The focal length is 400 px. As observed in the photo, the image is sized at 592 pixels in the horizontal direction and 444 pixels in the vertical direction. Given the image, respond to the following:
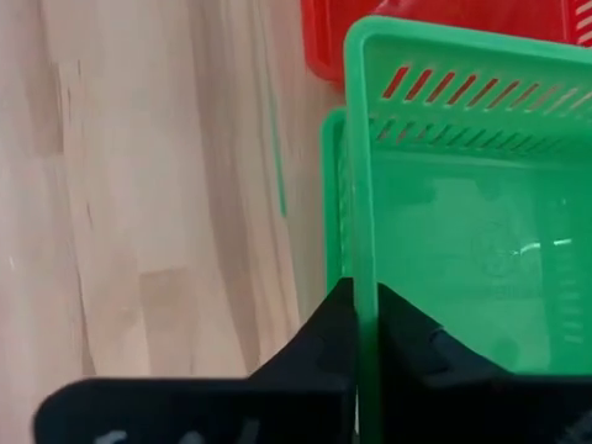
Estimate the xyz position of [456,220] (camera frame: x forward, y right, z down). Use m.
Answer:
(0.178, 0.074, -0.001)

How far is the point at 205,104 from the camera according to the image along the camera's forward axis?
0.34 metres

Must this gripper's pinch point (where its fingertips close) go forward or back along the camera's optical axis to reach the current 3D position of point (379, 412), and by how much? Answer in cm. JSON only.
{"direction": "back", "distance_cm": 2.5}

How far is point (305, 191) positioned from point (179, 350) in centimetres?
17.3

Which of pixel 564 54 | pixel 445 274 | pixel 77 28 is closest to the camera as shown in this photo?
pixel 564 54

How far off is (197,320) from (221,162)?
0.446 feet

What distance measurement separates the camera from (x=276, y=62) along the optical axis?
0.34 m

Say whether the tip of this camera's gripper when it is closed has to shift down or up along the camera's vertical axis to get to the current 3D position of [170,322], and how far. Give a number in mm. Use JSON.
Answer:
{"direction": "down", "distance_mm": 66}

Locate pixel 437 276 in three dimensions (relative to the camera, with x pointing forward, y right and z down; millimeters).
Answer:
(174, 63, 25)

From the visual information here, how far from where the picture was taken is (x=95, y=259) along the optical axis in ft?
1.12

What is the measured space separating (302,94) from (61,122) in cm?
20.0

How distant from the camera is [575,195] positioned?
0.612 ft

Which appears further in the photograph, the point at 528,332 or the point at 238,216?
the point at 238,216

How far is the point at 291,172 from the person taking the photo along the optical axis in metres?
0.34

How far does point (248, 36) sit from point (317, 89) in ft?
0.24

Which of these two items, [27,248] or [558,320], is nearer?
[558,320]

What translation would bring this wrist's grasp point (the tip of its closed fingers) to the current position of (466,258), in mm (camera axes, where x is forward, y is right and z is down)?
(69, 60, -3)

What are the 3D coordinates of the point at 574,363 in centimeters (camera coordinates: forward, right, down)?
(17.9, 13.3, 6.7)

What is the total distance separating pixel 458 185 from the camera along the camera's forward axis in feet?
0.59

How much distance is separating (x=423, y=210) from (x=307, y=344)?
0.12 metres

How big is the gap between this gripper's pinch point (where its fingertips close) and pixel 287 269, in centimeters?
24.2

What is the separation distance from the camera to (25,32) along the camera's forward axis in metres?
0.34

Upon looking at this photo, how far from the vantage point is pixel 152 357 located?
0.34m

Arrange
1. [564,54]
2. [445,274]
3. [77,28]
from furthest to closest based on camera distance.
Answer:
[77,28], [445,274], [564,54]

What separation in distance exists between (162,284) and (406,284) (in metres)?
0.24

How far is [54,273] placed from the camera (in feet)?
1.12
